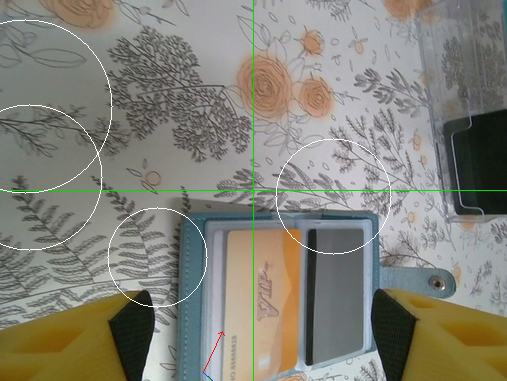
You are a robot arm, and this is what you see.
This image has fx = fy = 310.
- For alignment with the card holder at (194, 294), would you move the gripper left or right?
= left
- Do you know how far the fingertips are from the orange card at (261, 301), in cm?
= 8.6
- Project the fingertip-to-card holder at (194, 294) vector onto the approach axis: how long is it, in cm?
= 4.8
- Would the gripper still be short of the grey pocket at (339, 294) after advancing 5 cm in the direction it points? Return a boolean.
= True
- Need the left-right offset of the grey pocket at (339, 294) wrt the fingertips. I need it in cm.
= 5.4 to the right
